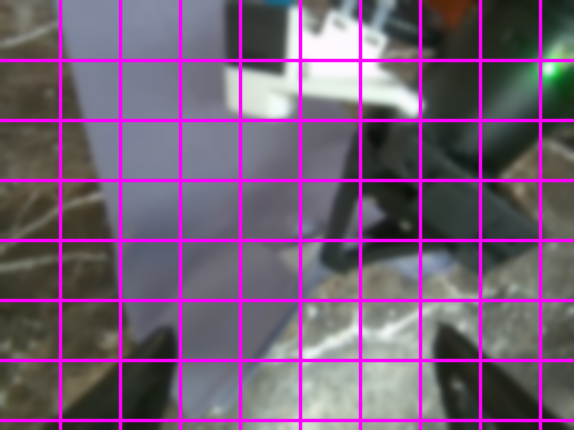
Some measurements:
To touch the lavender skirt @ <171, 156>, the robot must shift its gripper 0.116 m left, 0.004 m up and 0.162 m forward.
